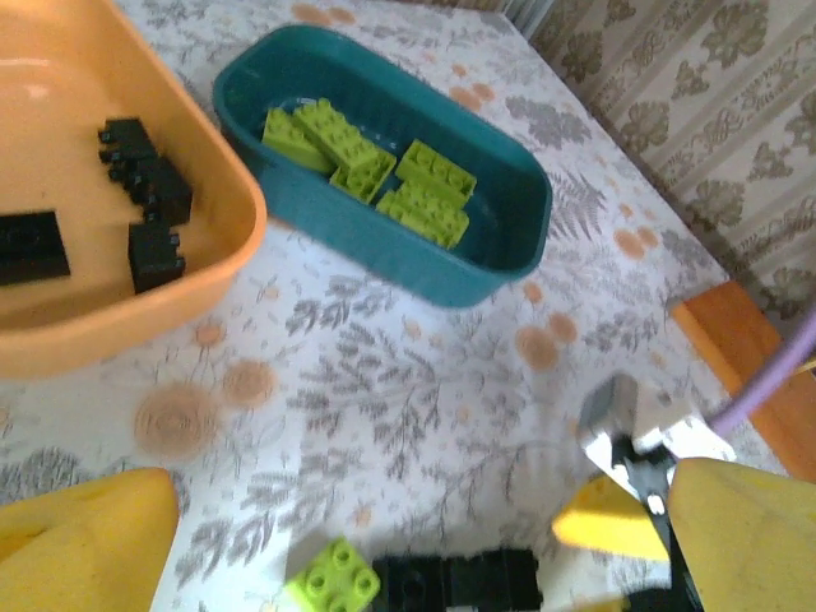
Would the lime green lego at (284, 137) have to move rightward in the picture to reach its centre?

yes

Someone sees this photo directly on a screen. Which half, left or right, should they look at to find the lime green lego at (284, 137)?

left

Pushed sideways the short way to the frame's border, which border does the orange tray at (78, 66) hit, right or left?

left

